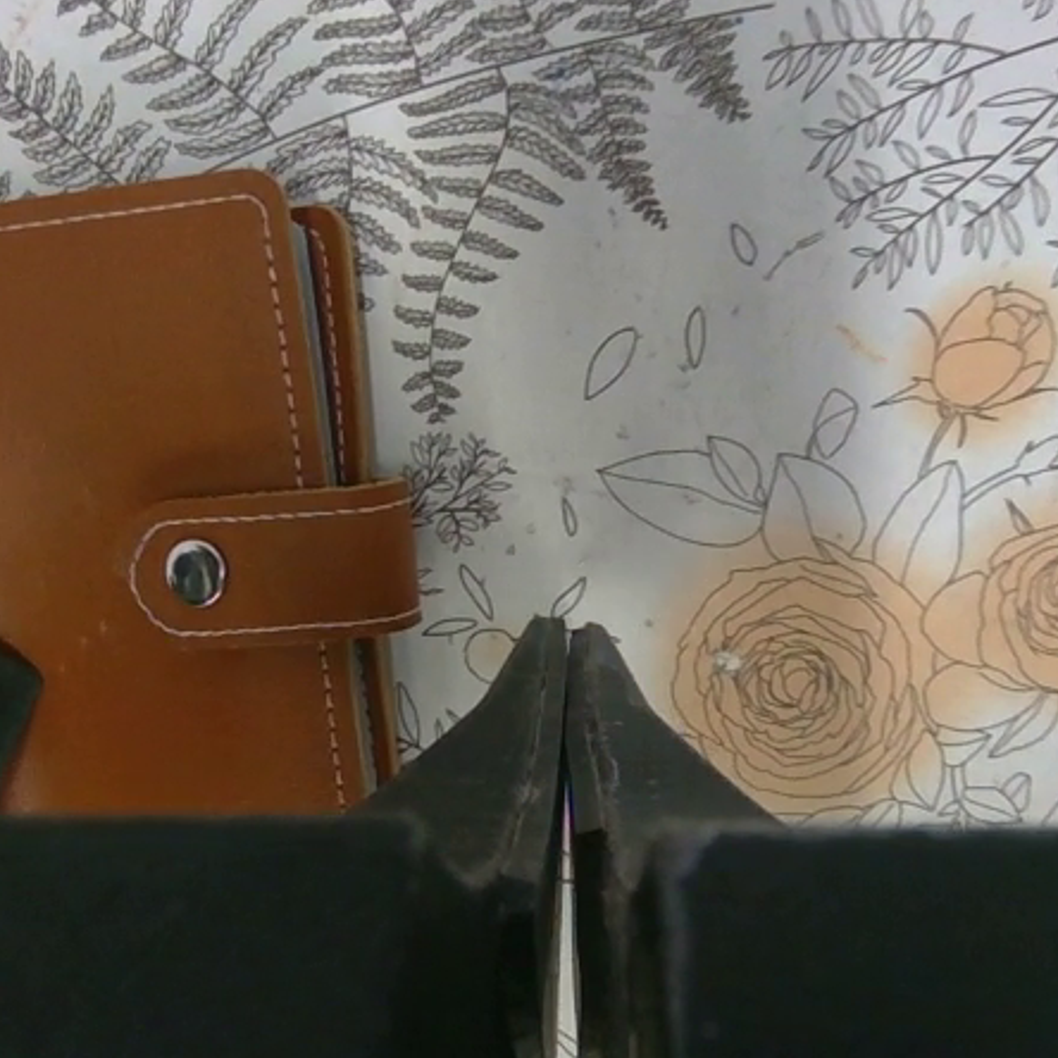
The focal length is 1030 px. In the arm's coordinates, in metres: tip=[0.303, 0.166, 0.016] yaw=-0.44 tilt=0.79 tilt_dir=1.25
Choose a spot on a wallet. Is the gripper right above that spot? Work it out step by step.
Wallet: at (146, 527)
Where the gripper would land: (581, 630)
Offset right in the image ~ -0.058 m
Offset up in the image ~ 0.018 m
Image right, in the arm's axes = (cos(yaw), sin(yaw)) = (cos(-0.44), sin(-0.44)) = (0.905, -0.426)
Image up, in the arm's axes = (-sin(yaw), cos(yaw)) = (0.426, 0.905)
Move = offset right * image right + offset up * image up = -0.058 * (0.905, -0.426) + 0.018 * (0.426, 0.905) = (-0.045, 0.041) m
New position = tip + move = (0.303, 0.166) + (-0.045, 0.041) = (0.258, 0.207) m
Distance to move = sqrt((-0.045)**2 + 0.041**2) = 0.061 m
Lined up (within 0.02 m)? 0.061 >= 0.02, so no
